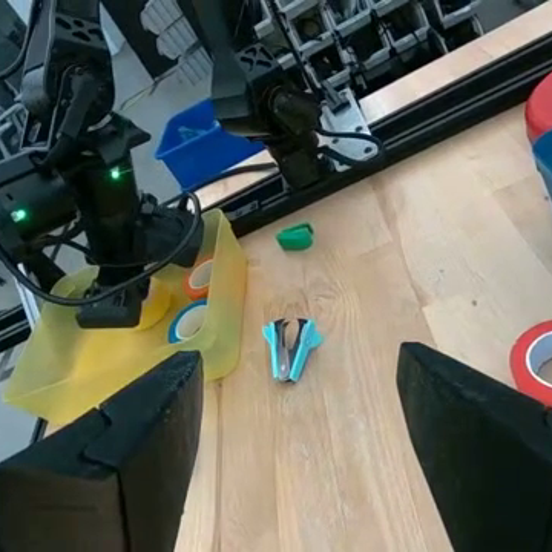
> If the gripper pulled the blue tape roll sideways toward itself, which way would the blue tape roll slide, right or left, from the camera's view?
Right
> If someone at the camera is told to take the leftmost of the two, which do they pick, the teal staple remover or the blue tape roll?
The blue tape roll
